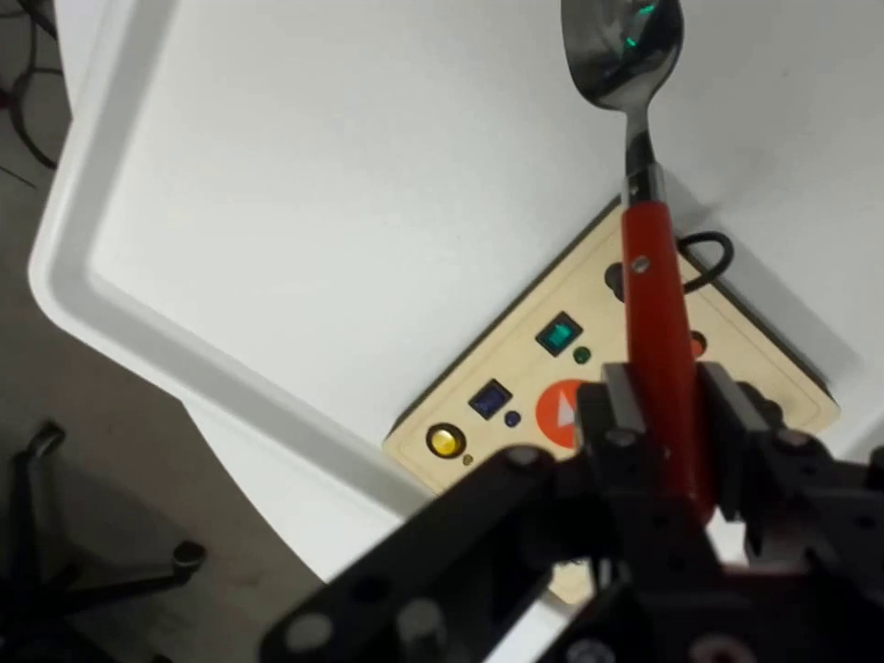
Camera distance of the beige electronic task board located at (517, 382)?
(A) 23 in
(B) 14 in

B

